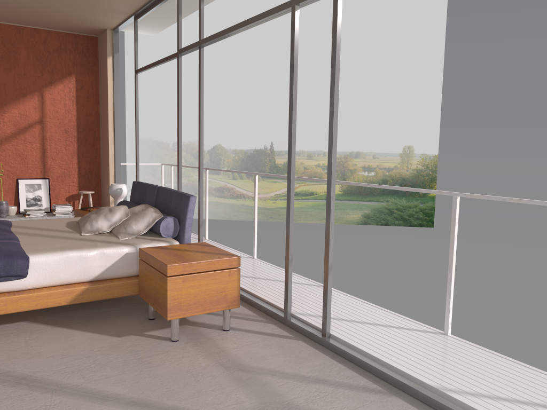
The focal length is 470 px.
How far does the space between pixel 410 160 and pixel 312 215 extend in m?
5.58

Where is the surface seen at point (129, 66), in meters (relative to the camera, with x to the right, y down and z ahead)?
(-7.47, -7.16, 24.57)

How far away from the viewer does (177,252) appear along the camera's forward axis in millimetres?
3552

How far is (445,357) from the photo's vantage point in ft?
9.73

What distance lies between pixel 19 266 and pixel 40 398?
1.11 metres

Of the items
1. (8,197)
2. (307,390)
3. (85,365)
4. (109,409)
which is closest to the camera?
(109,409)

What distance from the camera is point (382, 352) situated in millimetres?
3023

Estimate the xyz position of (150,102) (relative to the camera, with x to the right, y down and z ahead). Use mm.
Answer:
(-6406, -5322, 24647)

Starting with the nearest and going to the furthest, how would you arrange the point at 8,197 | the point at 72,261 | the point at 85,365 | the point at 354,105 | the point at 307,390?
the point at 307,390
the point at 85,365
the point at 72,261
the point at 8,197
the point at 354,105

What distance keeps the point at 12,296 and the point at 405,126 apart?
2213 cm

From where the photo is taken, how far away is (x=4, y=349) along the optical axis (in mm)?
3128

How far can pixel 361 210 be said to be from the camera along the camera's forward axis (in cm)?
2400

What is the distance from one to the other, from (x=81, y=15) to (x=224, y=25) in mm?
18310

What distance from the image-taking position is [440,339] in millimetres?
3262

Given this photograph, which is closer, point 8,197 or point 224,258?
point 224,258

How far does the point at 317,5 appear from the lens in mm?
23133

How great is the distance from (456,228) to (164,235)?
2.36m

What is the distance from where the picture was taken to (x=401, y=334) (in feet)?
10.9

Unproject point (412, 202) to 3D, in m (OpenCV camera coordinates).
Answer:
(6.95, -0.15, 23.66)

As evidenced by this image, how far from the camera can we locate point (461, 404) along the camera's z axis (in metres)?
2.45

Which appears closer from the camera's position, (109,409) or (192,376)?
(109,409)

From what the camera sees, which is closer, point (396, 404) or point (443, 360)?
point (396, 404)

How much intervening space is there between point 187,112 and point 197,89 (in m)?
1.30
